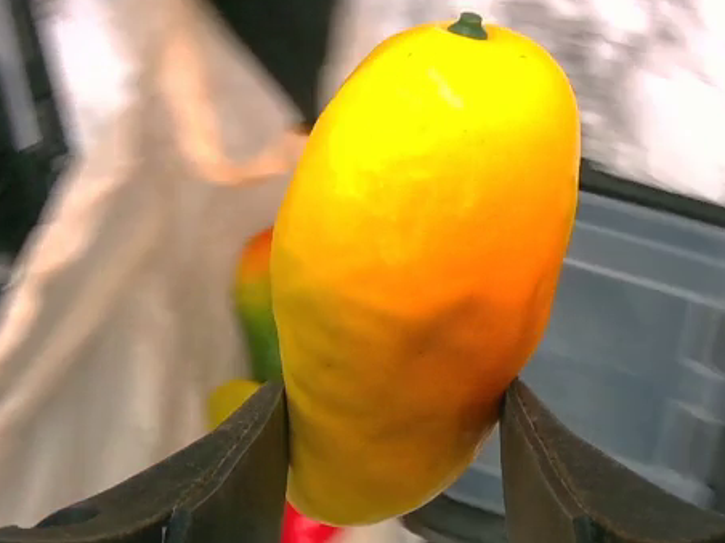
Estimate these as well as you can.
Prompt: What depth does the camera see the point at (162, 369) at?
[1] 0.36m [2] 0.67m
Response: [1]

Prompt: what depth is the point at (98, 279) at
[1] 0.54m [2] 0.30m [3] 0.95m [4] 0.17m
Response: [2]

Prompt: Which one is more distant from the lens: the point at (586, 34) or the point at (462, 313)?
[1] the point at (586, 34) [2] the point at (462, 313)
Response: [1]

Prompt: Distance from the point at (20, 508) to the point at (494, 249)?
[1] 0.12m [2] 0.25m [3] 0.06m [4] 0.03m
Response: [2]

